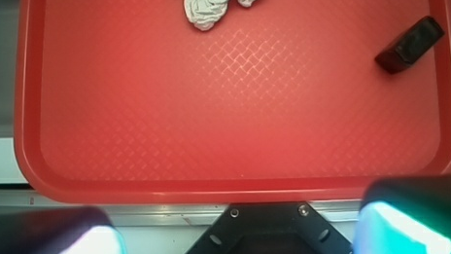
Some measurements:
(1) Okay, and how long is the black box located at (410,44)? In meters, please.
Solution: It's 0.057 m long.
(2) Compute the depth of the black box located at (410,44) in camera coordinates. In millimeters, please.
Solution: Somewhere near 256 mm.
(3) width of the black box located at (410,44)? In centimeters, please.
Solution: Close to 2.4 cm.
